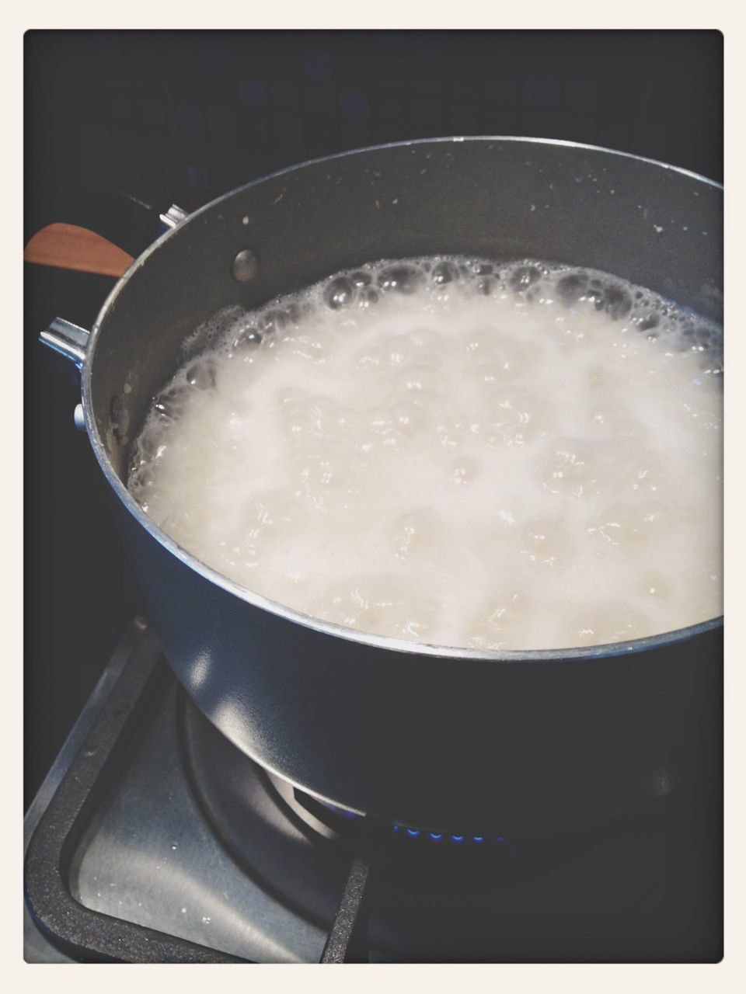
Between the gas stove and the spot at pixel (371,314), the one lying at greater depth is the spot at pixel (371,314).
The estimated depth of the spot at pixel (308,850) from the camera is 55.5 centimeters.
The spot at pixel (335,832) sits 55.5 centimeters from the camera.
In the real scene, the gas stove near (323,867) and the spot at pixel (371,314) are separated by 22.7 centimeters, point to point.
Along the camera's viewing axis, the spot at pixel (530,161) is 58.7 centimeters out.
